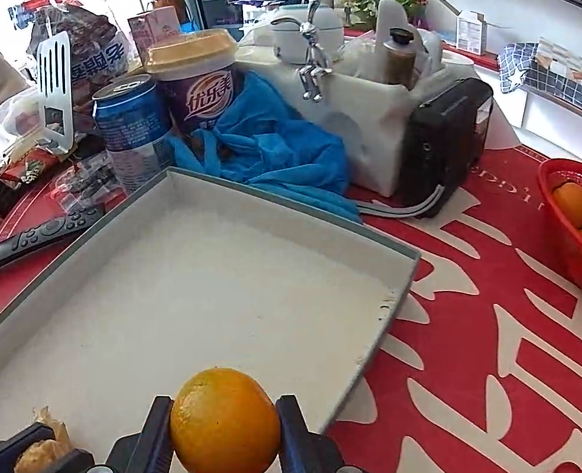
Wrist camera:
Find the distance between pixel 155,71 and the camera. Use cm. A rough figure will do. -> Around 27 centimeters.
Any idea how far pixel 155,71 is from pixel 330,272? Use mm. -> Around 218 millimeters.
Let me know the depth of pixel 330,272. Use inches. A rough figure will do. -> Around 9 inches.
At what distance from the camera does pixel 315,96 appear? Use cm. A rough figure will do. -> Around 27 centimeters.
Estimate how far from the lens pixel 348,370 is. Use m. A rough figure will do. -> Around 0.19 meters.
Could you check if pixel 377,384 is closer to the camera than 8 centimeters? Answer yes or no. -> No.
